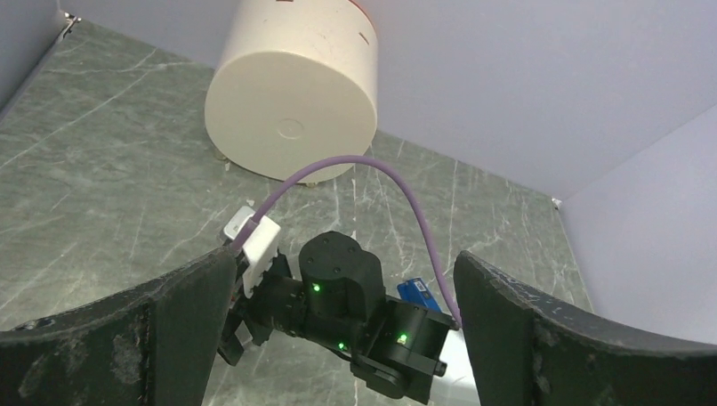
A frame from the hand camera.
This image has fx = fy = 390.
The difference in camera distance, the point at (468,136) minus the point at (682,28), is 21.0 cm.
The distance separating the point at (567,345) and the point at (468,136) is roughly 84.1 cm.
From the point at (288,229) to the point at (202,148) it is 18.7 cm.
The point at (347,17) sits 52.4 cm from the camera.
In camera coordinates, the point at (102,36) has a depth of 63.0 cm.
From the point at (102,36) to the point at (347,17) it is 42.0 cm.
